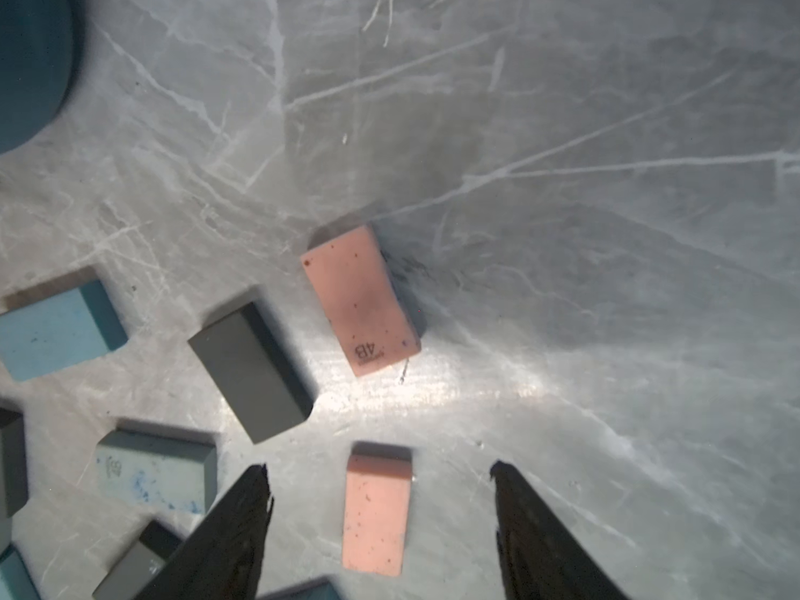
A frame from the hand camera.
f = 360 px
Q1. The pink eraser at 376,515: how long?
(1) 8 cm
(2) 5 cm
(3) 2 cm
(4) 3 cm
A1. (2)

Q2. What's the depth to the table at 601,300?
(1) 6 cm
(2) 12 cm
A2. (2)

Q3. In this image, is the pink eraser at 376,515 narrower than 5 cm?
(1) Yes
(2) No
A3. (1)

Q4. Let me know the depth of the pink eraser at 376,515.
(1) 9 cm
(2) 14 cm
(3) 22 cm
A4. (2)

